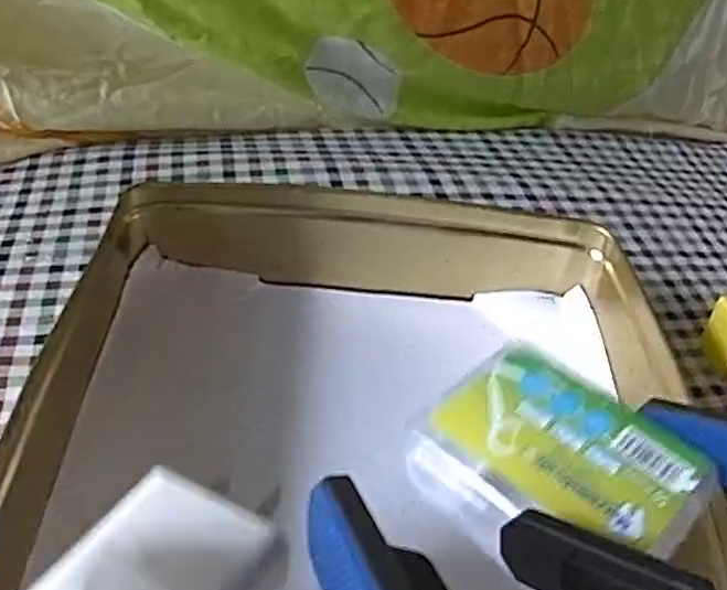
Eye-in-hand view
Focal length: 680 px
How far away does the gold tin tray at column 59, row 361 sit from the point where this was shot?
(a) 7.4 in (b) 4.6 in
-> a
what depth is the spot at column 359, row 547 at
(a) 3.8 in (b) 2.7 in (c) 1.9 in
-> a
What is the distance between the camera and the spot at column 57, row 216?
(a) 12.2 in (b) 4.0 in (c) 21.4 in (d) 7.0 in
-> a
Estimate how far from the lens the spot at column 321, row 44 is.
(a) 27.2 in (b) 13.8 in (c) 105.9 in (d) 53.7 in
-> b
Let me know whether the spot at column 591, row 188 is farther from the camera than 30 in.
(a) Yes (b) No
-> b
